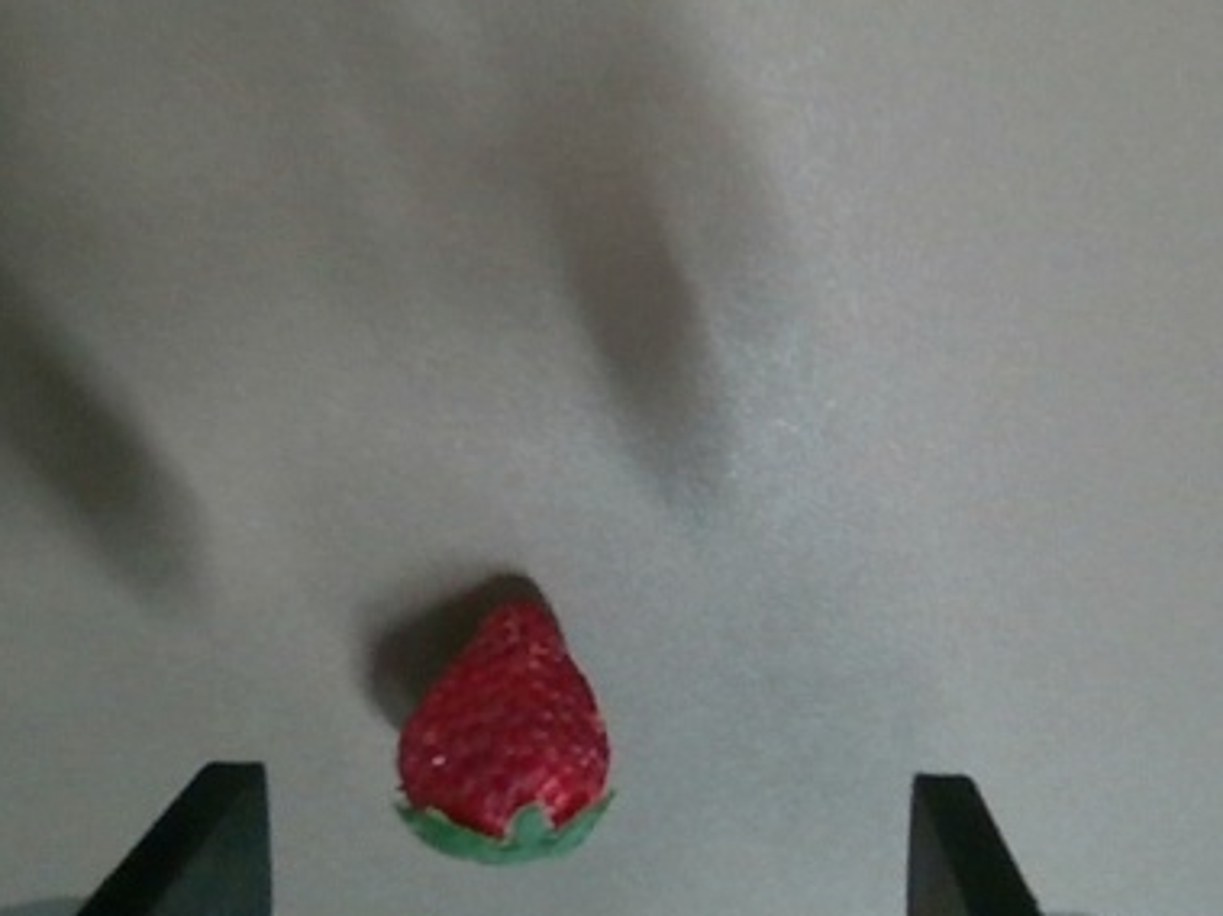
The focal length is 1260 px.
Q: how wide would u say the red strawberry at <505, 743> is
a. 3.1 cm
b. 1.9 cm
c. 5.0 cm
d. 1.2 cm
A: a
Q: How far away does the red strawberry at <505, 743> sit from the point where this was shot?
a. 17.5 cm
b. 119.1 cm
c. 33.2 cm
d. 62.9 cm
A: a
